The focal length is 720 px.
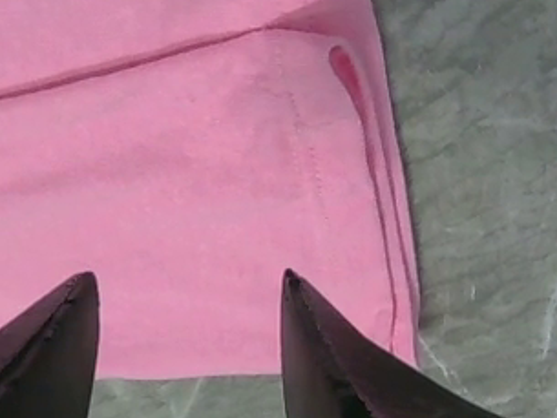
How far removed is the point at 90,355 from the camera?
0.138 metres

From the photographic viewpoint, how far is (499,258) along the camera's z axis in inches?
9.19

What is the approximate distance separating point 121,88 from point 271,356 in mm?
126

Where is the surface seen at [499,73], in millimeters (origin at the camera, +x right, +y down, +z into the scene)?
(56, -35, 190)

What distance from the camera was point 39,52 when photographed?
0.634 feet

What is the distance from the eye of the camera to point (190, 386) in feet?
0.964

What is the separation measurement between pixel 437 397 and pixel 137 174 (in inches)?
5.91

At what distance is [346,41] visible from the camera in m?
0.177

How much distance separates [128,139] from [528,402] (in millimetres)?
183

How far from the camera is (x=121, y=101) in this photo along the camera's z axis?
202 millimetres

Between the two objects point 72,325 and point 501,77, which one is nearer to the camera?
point 72,325

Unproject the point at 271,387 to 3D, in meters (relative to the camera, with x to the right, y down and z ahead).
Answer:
(-0.003, 0.072, 0.290)

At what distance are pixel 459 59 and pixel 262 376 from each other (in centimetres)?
15.3

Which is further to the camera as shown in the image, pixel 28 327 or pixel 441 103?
pixel 441 103

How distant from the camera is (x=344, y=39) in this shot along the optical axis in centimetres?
17.7

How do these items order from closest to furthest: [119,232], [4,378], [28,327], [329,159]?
[4,378] < [28,327] < [329,159] < [119,232]

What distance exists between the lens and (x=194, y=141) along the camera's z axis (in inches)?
8.17

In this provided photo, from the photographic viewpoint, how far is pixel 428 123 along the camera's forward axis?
20.2 centimetres

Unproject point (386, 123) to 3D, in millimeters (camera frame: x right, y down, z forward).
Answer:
(29, -24, 201)

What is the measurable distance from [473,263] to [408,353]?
0.142ft

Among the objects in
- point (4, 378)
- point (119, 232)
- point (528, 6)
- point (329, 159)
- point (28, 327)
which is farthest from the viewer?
point (119, 232)

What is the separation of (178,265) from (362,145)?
8.3 centimetres

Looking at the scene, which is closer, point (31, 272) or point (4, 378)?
point (4, 378)
